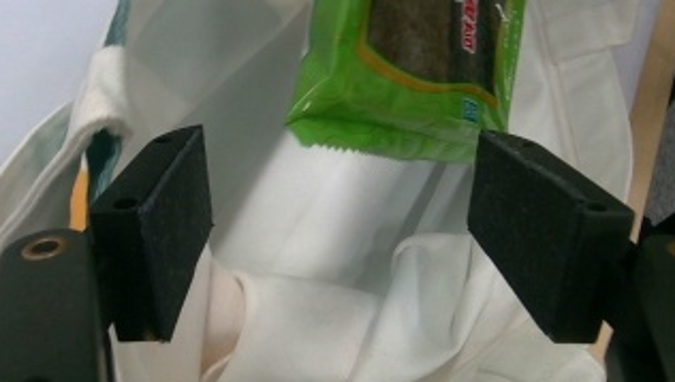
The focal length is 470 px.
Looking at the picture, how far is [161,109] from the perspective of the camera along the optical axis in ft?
0.684

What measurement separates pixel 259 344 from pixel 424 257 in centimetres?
8.7

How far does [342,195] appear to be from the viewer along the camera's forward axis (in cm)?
25.0

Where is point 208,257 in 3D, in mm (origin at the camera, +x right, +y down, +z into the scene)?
(-50, 26, 179)

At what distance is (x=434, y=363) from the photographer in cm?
17.9

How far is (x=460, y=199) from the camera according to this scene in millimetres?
243

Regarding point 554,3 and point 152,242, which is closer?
point 152,242

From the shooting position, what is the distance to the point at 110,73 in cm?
10.6

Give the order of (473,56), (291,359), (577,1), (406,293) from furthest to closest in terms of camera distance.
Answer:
(577,1), (406,293), (291,359), (473,56)

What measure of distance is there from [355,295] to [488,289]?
5.5 centimetres

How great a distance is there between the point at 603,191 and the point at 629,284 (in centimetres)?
1.7

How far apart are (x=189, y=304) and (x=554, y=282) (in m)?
0.125

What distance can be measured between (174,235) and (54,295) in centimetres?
2.6

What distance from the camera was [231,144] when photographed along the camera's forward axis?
250 millimetres

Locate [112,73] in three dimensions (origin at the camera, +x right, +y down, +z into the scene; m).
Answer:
(-0.054, -0.028, 0.107)

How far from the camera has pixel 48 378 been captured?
49mm

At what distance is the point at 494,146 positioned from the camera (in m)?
0.103

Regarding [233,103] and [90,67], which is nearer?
[90,67]

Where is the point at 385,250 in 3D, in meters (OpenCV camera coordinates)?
(0.024, 0.031, 0.242)

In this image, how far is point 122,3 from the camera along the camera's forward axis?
0.382 feet

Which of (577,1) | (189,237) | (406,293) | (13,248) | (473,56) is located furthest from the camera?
(577,1)

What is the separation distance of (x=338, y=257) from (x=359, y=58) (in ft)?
0.446
